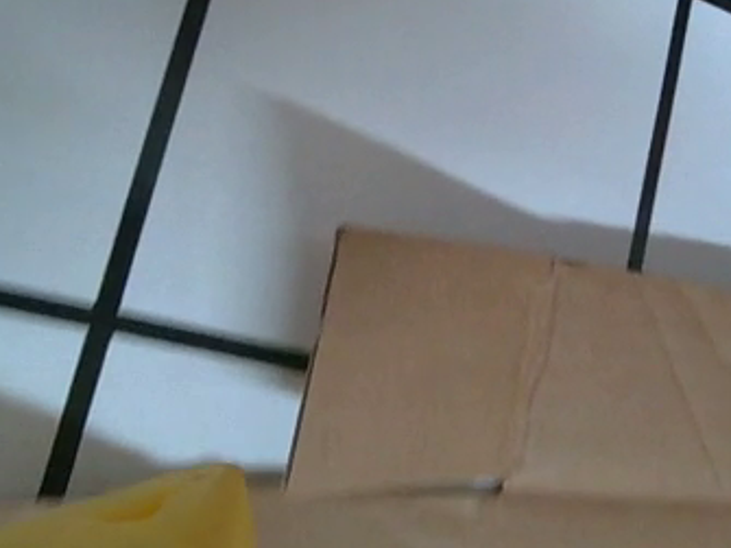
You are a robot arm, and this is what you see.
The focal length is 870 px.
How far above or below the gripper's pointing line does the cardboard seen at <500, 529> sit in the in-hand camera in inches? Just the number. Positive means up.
-2.4
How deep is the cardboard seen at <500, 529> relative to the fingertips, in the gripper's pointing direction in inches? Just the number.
2.1
